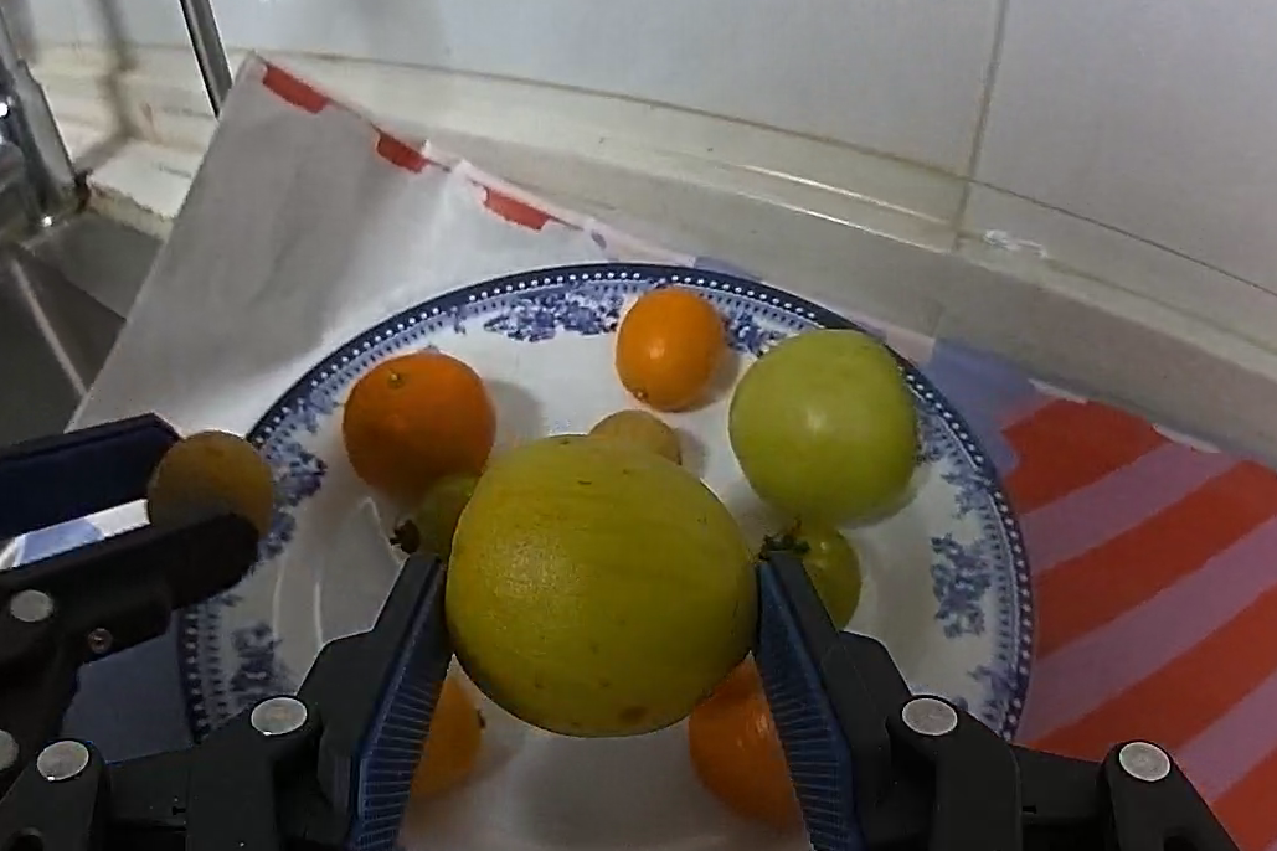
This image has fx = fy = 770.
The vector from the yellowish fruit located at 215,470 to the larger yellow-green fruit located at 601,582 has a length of 8.7cm.
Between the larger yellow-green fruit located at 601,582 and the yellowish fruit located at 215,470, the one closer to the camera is the larger yellow-green fruit.
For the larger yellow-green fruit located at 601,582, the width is 4.6cm.
